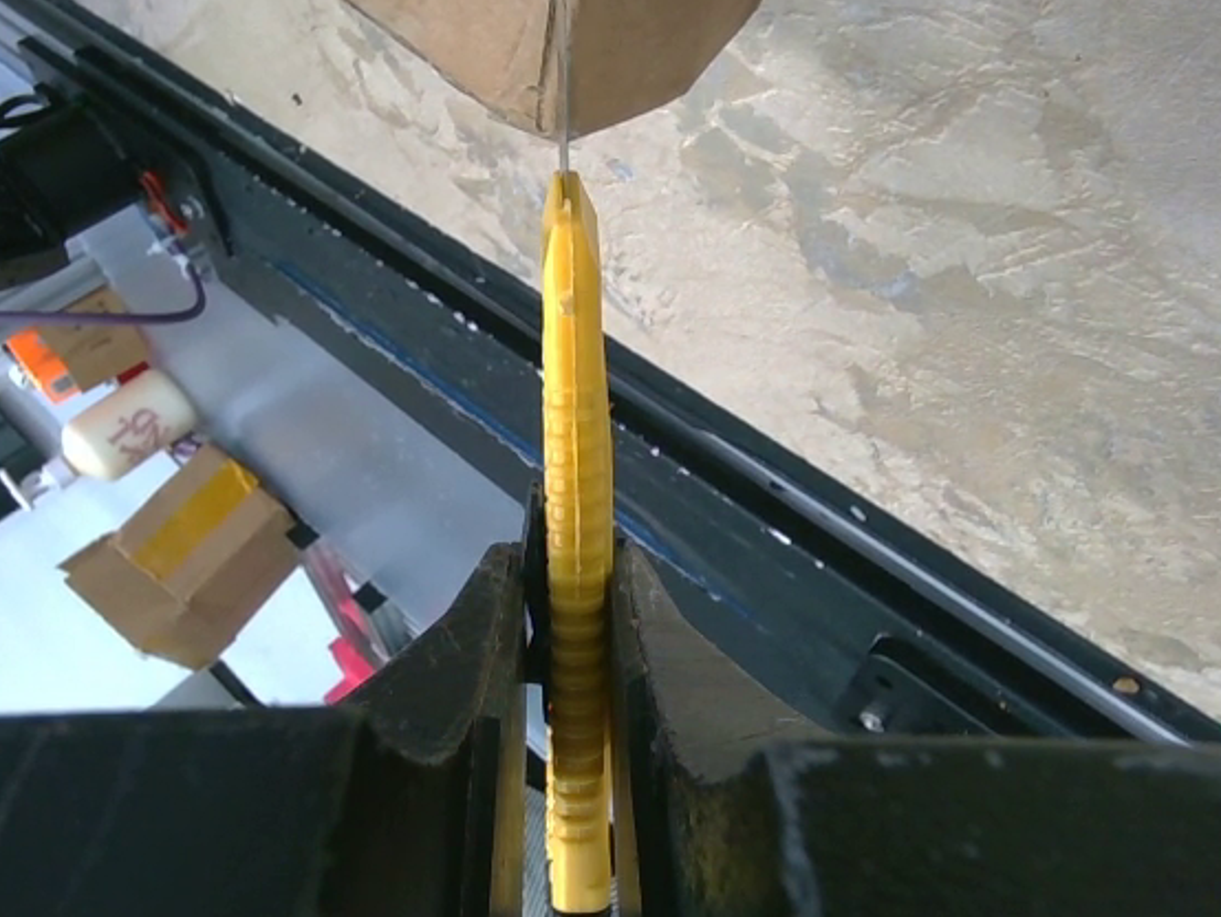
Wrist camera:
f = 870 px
> Can you estimate how wide the box located at 201,556 actually is in inches? Just the number.
7.2
